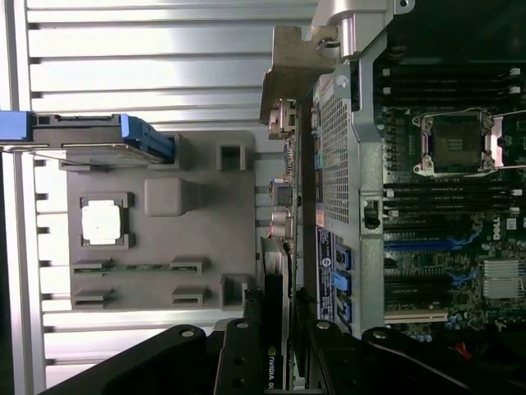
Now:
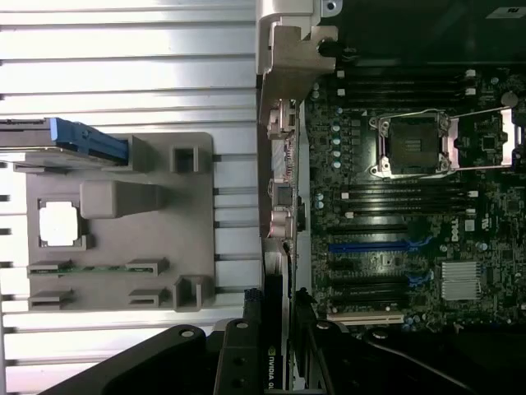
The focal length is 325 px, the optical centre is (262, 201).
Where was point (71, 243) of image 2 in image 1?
[113, 242]
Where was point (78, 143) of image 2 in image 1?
[142, 140]
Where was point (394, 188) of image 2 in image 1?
[437, 187]
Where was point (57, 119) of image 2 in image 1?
[127, 116]
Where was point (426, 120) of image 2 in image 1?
[469, 119]
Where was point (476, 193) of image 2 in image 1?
[520, 192]
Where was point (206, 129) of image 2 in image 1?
[247, 127]
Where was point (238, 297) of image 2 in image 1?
hidden
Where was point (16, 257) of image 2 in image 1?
[55, 256]
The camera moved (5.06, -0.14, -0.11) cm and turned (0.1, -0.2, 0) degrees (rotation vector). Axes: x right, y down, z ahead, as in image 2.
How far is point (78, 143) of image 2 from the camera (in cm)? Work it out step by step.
Match in image 1: (142, 140)
Lens distortion: small
Without the rotation = (142, 140) rotated by (-0.1, 0.2, 0) degrees = (143, 141)
Shift in x = 143 - 78 = 65 px
Pixels from centre = 143 - 262 = -119 px
Depth = (focal length * move right - pixels from centre * move ahead) / shift = (325 * 5.06 - (-119) * (-0.11)) / 65 = (1644.5 - 13.09) / 65 = 1631.41 / 65 = 25.1 cm
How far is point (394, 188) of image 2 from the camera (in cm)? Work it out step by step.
Match in image 1: (437, 187)
Lens distortion: small
Without the rotation = (437, 187) rotated by (-0.1, 0.2, 0) degrees = (438, 188)
Shift in x = 438 - 394 = 44 px
Pixels from centre = 438 - 262 = 176 px
Depth = (focal length * move right - pixels from centre * move ahead) / shift = (325 * 5.06 - 176 * (-0.11)) / 44 = (1644.5 - (-19.36)) / 44 = 1663.86 / 44 = 37.8 cm
